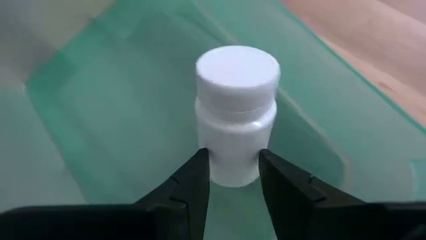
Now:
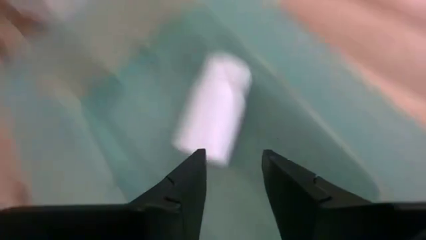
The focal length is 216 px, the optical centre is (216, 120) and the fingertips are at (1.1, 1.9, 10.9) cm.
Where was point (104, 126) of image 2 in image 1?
[53, 110]
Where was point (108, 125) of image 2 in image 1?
[57, 109]
